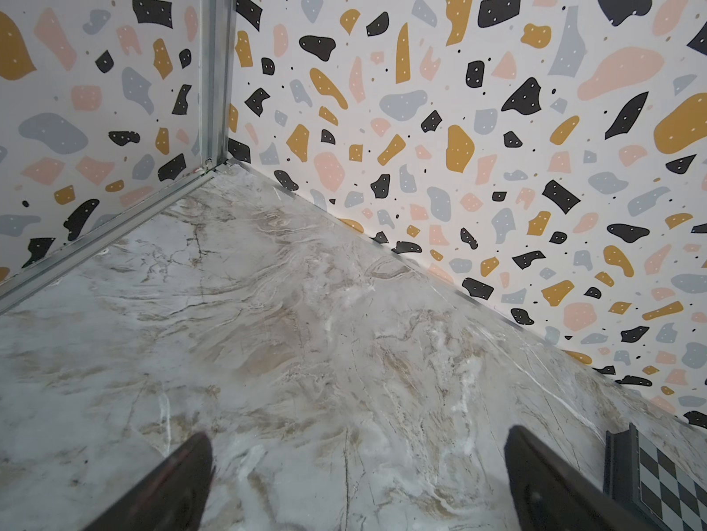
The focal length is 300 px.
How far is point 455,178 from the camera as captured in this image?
450 millimetres

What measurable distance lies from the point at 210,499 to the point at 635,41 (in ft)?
1.907

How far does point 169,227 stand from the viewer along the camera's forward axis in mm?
382

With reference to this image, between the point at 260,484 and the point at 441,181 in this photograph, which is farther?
the point at 441,181

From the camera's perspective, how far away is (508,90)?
1.213 feet

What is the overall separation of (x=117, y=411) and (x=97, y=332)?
3.01 inches

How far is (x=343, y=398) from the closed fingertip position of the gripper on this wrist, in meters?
0.248

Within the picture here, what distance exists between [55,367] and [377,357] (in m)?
0.310

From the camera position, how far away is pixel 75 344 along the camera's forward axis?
26.9 cm

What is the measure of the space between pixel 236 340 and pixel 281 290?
0.085 m

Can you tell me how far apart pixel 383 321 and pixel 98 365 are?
30.7cm

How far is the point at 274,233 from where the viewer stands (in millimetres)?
445

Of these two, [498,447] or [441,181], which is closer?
[498,447]

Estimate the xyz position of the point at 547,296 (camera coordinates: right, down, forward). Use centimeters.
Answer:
(34.3, 5.1, 51.6)

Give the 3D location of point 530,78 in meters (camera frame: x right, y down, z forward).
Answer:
(0.213, -0.209, 0.357)

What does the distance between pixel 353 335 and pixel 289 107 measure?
13.31 inches

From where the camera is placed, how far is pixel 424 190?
474 millimetres

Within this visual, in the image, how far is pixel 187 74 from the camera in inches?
16.75

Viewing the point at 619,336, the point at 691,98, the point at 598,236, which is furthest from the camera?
the point at 619,336

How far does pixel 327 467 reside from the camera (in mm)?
280

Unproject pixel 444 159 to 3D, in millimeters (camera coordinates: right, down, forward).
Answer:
(135, -145, 439)

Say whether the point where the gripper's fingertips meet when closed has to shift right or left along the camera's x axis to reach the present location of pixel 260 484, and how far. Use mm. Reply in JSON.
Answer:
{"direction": "left", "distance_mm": 82}

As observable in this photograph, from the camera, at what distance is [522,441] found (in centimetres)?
8.3

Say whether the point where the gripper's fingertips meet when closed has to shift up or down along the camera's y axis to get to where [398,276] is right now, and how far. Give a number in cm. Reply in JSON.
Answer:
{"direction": "up", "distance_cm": 3.5}

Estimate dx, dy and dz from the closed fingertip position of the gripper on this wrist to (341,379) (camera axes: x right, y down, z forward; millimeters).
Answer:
(-15, 70, 245)

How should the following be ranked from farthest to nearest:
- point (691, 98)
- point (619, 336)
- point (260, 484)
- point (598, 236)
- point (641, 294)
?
point (619, 336) > point (641, 294) > point (598, 236) > point (691, 98) > point (260, 484)
